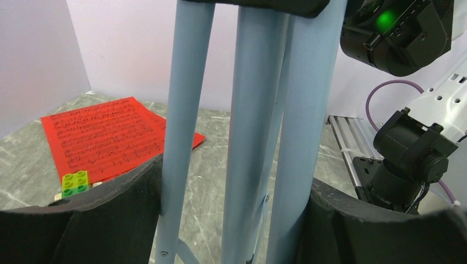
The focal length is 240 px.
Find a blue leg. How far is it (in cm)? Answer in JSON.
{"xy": [316, 32], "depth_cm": 6.9}
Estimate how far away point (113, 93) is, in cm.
71.0
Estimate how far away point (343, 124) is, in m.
0.624
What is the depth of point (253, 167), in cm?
10.6
